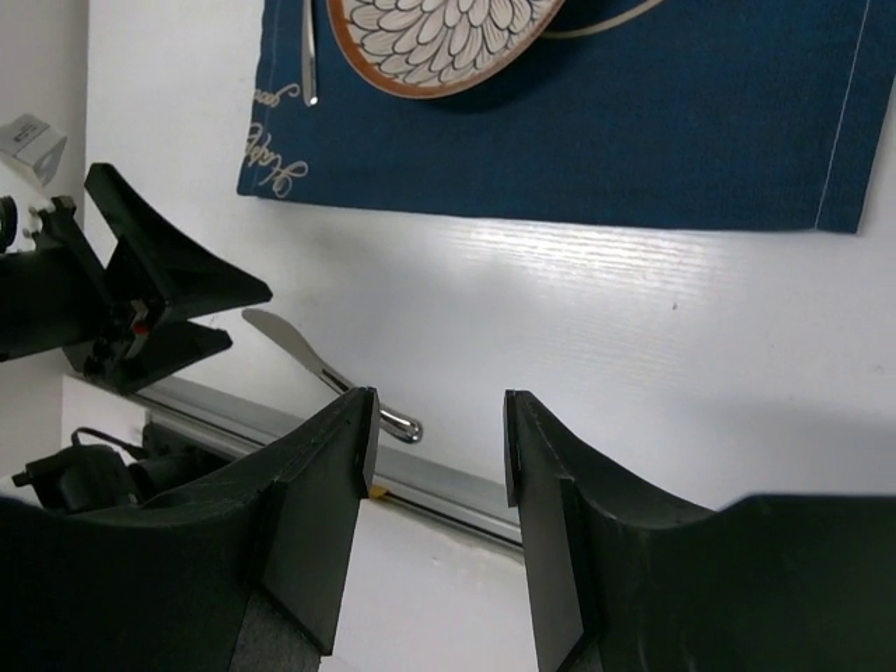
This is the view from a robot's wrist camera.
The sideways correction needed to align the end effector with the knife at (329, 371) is 11 cm to the left.
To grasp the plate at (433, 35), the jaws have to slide left.
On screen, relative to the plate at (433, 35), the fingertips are lower.
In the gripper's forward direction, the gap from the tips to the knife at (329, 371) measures 19 cm.
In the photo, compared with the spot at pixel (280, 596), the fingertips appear higher.
